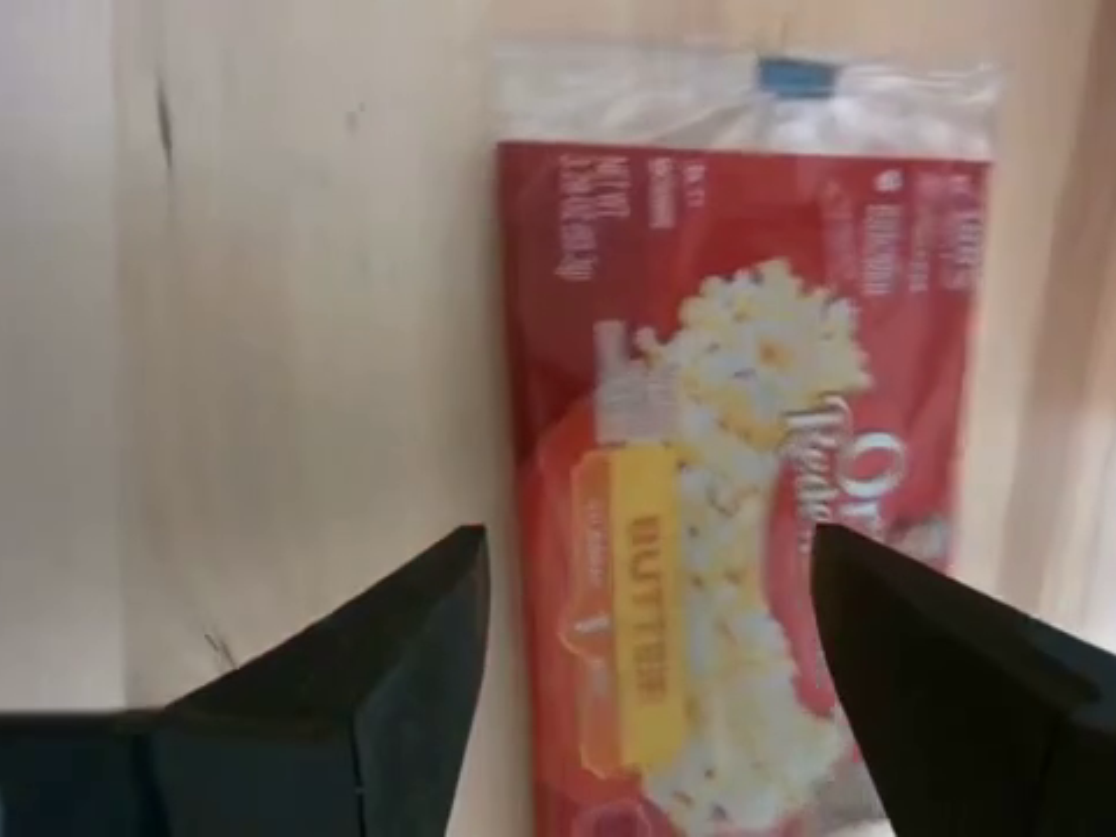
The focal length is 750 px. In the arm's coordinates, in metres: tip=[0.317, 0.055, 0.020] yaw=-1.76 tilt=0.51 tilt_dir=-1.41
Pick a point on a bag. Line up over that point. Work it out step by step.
Bag: pixel (745, 194)
Where the gripper would land: (603, 516)
Error right in the image ≈ 0.030 m
Error up in the image ≈ 0.053 m
Image right, in the arm's axes = (cos(yaw), sin(yaw)) = (cos(-1.76), sin(-1.76)) = (-0.188, -0.982)
Image up, in the arm's axes = (-sin(yaw), cos(yaw)) = (0.982, -0.188)
Move = error right × image right + error up × image up = 0.030 × (-0.188, -0.982) + 0.053 × (0.982, -0.188) = (0.046, -0.039) m
Target = tip + move = (0.317, 0.055) + (0.046, -0.039) = (0.363, 0.016) m
Length of the move = √(0.046² + (-0.039)²) = 0.060 m
Lined up before moving (within 0.02 m)? 0.060 ≥ 0.02, so no
